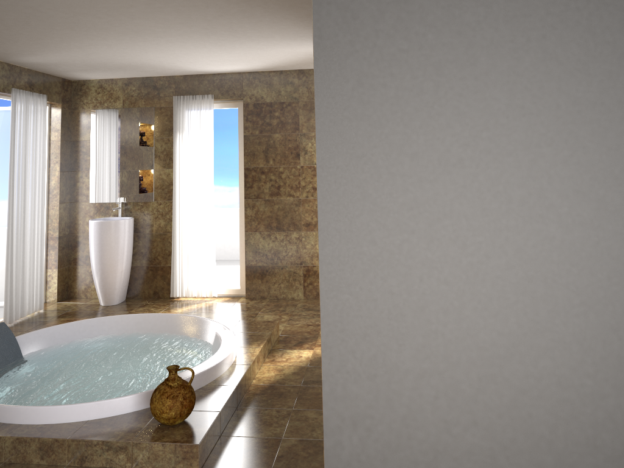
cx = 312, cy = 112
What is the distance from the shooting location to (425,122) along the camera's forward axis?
6.22ft

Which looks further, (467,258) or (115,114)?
(115,114)

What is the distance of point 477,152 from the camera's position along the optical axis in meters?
1.86

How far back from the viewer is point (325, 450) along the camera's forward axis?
1831 mm

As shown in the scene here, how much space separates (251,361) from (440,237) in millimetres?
2261

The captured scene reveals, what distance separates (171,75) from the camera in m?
6.07

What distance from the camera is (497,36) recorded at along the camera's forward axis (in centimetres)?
189

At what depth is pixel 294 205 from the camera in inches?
226

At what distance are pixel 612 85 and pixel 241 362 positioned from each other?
2.89 metres

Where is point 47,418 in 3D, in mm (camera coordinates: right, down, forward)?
(-1376, 1588, 2738)

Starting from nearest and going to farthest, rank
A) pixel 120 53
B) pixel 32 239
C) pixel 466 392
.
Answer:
1. pixel 466 392
2. pixel 120 53
3. pixel 32 239

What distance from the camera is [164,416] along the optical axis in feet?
8.61

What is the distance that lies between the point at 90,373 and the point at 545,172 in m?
3.23

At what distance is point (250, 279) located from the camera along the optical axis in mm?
5734

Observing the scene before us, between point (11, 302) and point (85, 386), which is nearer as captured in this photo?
point (85, 386)

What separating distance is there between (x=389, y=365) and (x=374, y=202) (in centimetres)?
56

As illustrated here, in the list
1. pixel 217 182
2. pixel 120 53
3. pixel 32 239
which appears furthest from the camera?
pixel 217 182

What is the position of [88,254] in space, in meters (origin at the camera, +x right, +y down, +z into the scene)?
(-2.54, 1.61, 5.99)

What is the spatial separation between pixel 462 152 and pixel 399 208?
30 centimetres

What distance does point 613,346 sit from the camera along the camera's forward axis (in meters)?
1.75

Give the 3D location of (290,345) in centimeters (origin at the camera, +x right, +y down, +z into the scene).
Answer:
(-17, 186, 421)

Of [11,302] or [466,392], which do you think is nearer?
[466,392]

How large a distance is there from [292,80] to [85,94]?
2468 millimetres
